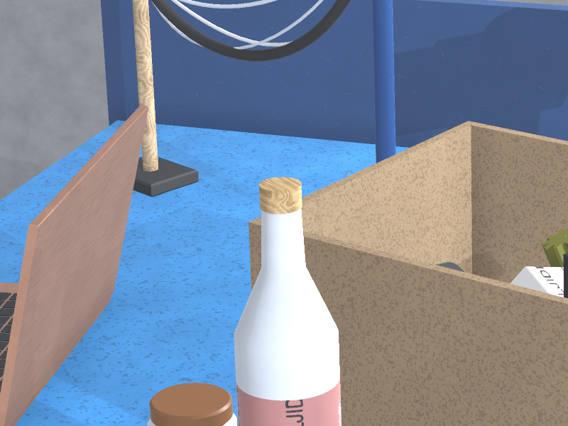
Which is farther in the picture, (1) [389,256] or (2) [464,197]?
(2) [464,197]

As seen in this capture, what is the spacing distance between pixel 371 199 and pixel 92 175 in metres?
0.263

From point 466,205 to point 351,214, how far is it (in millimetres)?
171

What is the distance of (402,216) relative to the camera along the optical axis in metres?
1.884

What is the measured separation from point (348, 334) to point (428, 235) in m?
0.243

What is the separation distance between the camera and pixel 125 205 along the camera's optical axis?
6.952 feet

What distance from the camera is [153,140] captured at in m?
2.476

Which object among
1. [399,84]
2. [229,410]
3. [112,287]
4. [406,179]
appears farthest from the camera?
[399,84]

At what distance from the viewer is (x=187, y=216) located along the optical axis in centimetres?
239.0

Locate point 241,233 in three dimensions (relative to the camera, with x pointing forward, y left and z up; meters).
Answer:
(2.336, 0.045, -0.021)

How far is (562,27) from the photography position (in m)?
2.454

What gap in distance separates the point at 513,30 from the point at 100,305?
0.624 m

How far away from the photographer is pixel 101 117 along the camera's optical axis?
4.556 metres

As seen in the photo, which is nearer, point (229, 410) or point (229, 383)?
point (229, 410)

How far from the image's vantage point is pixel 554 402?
1.593 metres

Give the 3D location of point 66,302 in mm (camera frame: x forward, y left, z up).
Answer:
(1985, 194, -80)

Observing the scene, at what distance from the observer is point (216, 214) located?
2391mm
